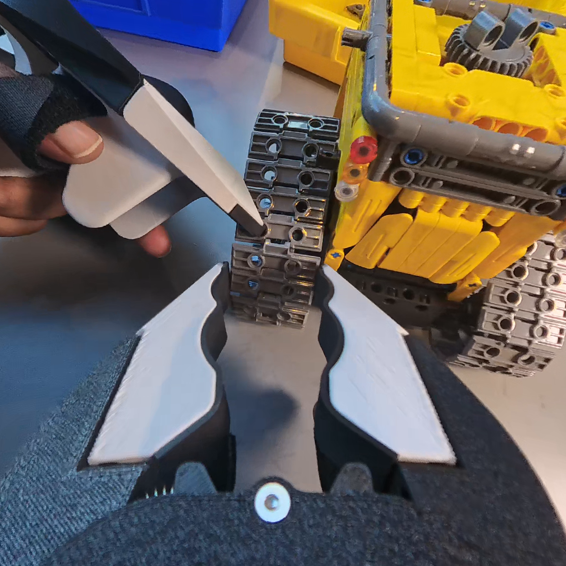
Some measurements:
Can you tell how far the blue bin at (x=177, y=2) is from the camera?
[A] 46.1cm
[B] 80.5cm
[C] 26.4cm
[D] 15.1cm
C

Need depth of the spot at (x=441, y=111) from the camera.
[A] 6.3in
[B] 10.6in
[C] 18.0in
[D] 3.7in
D

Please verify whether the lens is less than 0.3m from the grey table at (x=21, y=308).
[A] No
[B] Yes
B

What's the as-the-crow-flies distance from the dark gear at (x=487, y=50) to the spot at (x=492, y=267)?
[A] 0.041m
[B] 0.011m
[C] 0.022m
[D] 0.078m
D

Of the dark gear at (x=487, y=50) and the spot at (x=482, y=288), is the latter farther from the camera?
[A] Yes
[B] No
A

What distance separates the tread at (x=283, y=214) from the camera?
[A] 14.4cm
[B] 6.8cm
A

